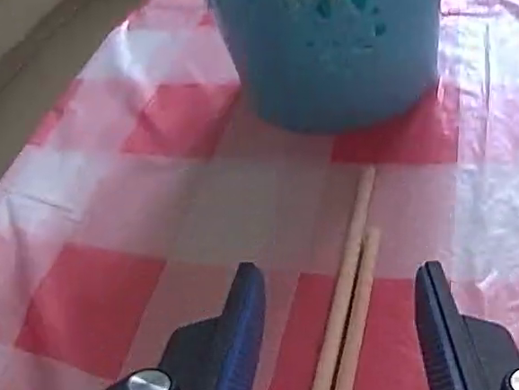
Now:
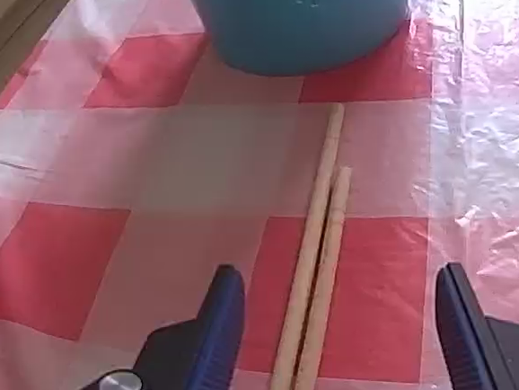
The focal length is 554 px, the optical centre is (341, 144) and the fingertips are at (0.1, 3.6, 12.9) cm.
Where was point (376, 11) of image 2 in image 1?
[408, 77]
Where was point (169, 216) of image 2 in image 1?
[204, 266]
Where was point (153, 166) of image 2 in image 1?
[189, 216]
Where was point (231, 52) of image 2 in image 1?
[265, 108]
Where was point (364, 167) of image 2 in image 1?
[391, 229]
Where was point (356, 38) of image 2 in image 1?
[388, 102]
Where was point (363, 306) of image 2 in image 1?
[388, 360]
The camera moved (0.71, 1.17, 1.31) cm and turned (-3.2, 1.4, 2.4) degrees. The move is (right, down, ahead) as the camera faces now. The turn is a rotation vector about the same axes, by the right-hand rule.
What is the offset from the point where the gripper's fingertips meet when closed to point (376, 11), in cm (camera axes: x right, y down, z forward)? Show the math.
Same point in image 1: (408, 77)
Lens distortion: too large to triangulate
Depth ~ 22.9 cm
Right of the camera = (x - centre x) * depth / focal length = (376 - 341) * 22.9 / 554 = 1.4 cm
Down from the camera = (y - centre y) * depth / focal length = (11 - 144) * 22.9 / 554 = -5.5 cm
Offset = (right, down, depth) - fingertips = (1.4, -5.5, 22.9) - (0.1, 3.6, 12.9) = (1.3, -9.1, 10.0) cm
Between the fingers? no
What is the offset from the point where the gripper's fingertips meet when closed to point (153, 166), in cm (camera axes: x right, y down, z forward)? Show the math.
Same point in image 1: (189, 216)
Lens distortion: too large to triangulate
Depth ~ 21.2 cm
Right of the camera ~ -7.5 cm
Down from the camera ~ 0.9 cm
Offset = (right, down, depth) - fingertips = (-7.5, 0.9, 21.2) - (0.1, 3.6, 12.9) = (-7.6, -2.7, 8.3) cm
Between the fingers? no
